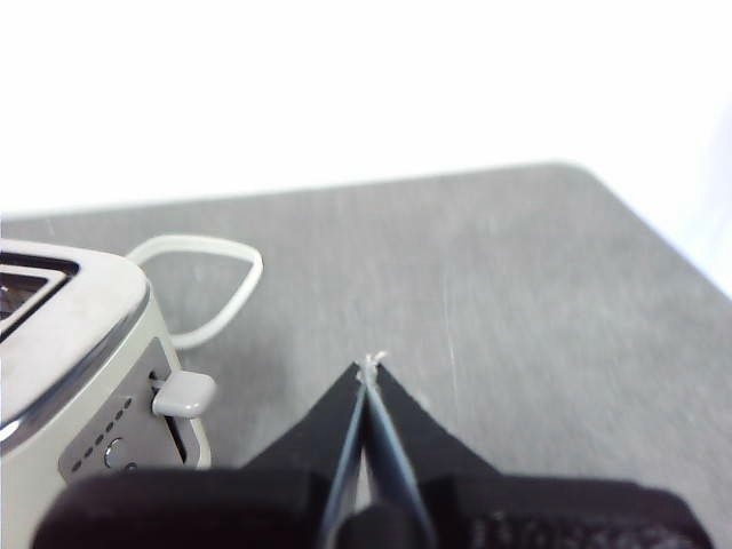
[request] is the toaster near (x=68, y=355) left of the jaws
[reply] yes
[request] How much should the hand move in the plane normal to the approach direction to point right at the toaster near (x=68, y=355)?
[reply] Move the gripper 13.8 cm to the left and 4.6 cm down.
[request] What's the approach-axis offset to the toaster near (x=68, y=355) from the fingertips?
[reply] About 8.9 cm, forward only.
